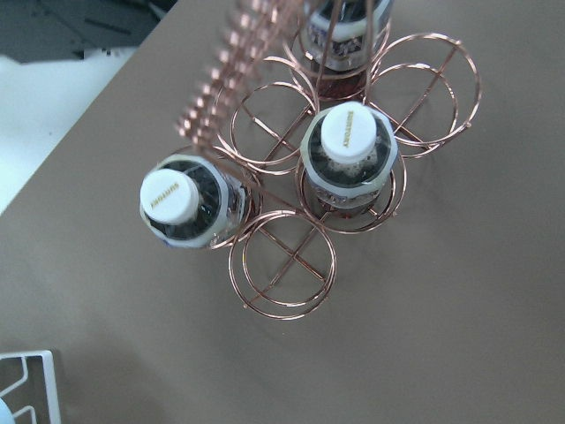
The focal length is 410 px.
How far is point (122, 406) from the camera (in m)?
0.444
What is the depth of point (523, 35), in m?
0.406
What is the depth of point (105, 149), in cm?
45.4
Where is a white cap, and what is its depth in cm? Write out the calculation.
Location: (350, 125)
Opposite edges: (349, 102), (349, 163)
Apparent span = 163 - 102 = 61 px
True span ≈ 3.5 cm
Distance = focal length × true span / apparent span = 410 × 3.5 / 61 = 23.5 cm
